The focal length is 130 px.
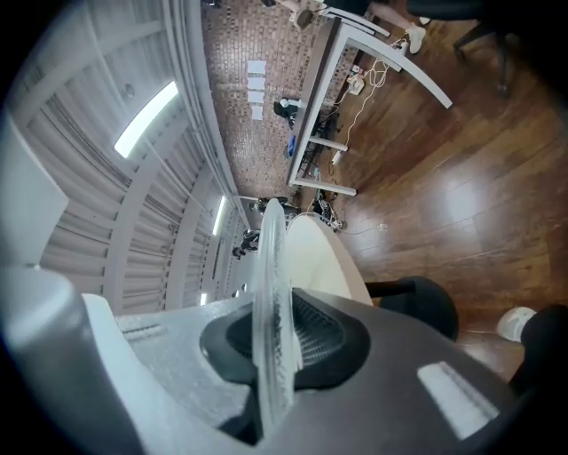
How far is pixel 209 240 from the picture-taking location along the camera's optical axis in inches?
158.55

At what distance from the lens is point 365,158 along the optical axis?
1104mm

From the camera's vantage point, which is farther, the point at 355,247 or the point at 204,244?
the point at 204,244

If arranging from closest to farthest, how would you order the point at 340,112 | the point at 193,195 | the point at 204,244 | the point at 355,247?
the point at 355,247
the point at 340,112
the point at 193,195
the point at 204,244

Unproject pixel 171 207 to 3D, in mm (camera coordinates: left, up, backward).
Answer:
(2293, 326, -2147)

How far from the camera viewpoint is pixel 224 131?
94.46 inches

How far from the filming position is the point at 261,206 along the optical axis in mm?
3203

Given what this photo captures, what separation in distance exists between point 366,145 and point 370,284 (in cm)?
123.5

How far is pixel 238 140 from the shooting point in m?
2.65

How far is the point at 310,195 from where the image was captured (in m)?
2.94

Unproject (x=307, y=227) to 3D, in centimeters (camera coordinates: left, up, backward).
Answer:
(-3.9, -0.6, -26.8)

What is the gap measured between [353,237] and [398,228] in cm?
49.8

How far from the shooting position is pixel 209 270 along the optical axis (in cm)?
383.2

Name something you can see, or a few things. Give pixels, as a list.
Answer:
- glass turntable plate (269, 257)

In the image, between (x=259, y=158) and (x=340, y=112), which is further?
(x=259, y=158)

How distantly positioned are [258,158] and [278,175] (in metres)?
0.76

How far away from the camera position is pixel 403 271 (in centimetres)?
62.5

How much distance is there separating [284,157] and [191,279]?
400.7 centimetres
